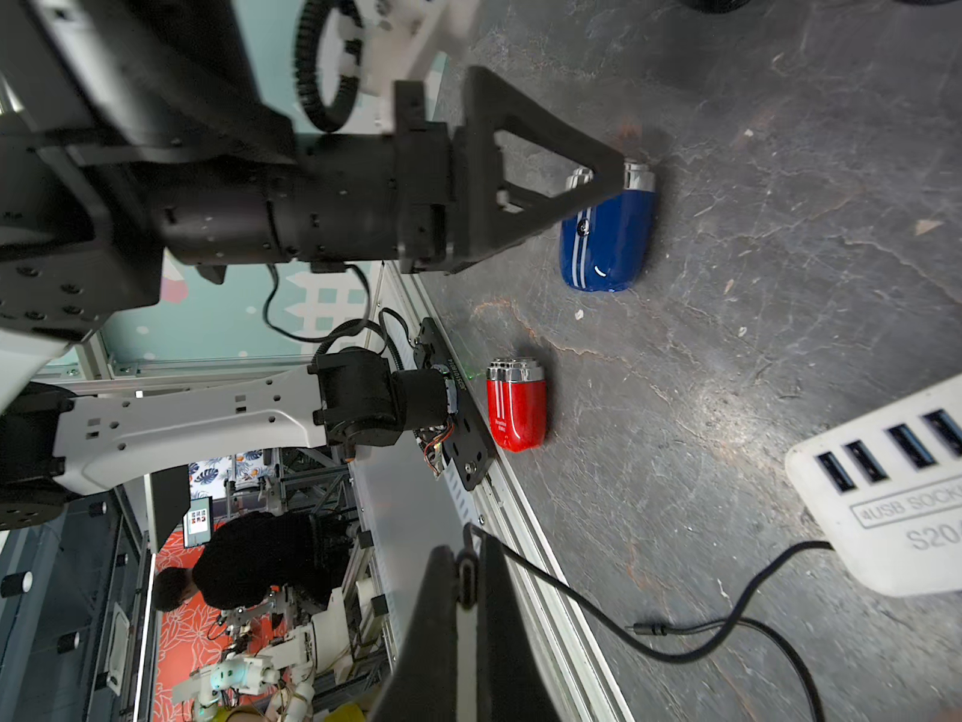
Am I, at my fingertips, closer than 70 mm to the white power strip?
Answer:
No.
